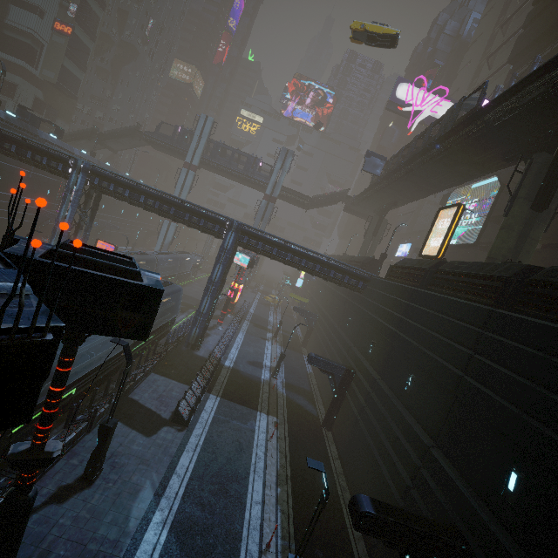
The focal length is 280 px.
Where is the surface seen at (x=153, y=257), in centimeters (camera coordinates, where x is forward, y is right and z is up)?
(3444, -1555, 264)

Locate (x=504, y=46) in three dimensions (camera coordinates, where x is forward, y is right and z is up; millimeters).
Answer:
(49344, 39860, 41094)

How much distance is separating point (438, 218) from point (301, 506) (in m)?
20.3

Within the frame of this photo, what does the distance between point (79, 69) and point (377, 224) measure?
62.6 m

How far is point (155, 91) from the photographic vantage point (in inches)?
2886

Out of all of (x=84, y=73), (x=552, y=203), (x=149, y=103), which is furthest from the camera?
(x=149, y=103)

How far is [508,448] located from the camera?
8.46 metres

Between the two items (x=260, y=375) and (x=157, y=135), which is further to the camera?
(x=157, y=135)

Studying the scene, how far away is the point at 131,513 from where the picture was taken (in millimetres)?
10312

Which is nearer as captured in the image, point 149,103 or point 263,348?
point 263,348

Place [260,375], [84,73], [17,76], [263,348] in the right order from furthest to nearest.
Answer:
[84,73]
[17,76]
[263,348]
[260,375]

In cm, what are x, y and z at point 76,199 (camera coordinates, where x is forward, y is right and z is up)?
(2345, -1704, 671)

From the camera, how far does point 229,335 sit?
30.9 metres

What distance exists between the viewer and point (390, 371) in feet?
53.6

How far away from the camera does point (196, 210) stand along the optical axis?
23.5 metres

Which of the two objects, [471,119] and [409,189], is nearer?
[471,119]

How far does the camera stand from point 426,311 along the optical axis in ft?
48.3

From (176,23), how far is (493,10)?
7235 centimetres

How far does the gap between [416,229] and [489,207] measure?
25.9m

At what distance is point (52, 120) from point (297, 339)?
63.5 m

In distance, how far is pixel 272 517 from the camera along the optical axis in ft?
40.2

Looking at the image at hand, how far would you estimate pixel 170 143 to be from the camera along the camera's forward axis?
46.2 metres

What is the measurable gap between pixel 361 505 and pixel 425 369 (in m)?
7.16
